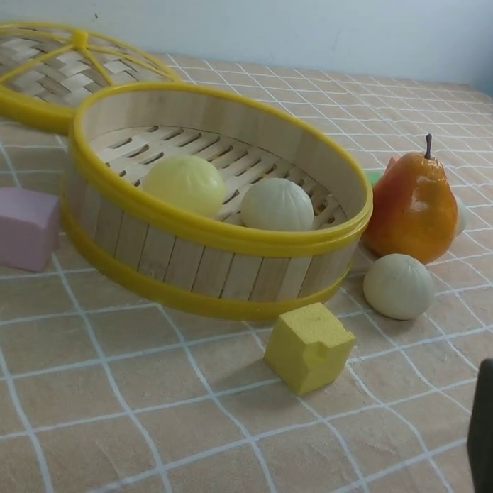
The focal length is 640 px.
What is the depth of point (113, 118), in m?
0.50
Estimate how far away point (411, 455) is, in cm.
35.1
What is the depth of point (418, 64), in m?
1.05
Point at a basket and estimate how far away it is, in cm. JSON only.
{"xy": [224, 270], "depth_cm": 38.5}
